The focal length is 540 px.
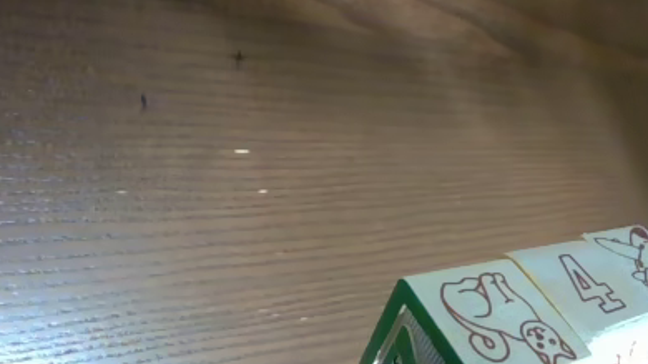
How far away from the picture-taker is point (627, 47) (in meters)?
0.333

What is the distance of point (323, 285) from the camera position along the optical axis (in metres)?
0.236

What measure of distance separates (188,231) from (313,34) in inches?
3.61

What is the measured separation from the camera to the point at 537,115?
295mm

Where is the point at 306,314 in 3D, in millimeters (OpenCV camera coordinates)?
(-7, 57, 233)

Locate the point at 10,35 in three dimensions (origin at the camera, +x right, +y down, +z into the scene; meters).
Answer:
(-0.092, -0.043, 0.178)

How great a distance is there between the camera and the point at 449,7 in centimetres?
25.7

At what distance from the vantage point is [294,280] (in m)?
0.229

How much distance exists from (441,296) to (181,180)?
0.132 metres

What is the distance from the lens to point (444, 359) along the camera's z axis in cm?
8.9

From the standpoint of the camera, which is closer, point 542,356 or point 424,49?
point 542,356

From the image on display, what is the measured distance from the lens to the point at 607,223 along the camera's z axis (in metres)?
0.337

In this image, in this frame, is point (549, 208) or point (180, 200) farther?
point (549, 208)

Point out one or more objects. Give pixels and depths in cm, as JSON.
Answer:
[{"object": "cat block", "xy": [499, 326], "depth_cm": 9.3}, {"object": "number-four block", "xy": [590, 286], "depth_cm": 10.7}]

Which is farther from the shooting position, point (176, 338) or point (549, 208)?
point (549, 208)

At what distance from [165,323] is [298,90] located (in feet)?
0.333

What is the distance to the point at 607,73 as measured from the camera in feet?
1.062

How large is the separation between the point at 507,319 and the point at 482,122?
19.4 cm
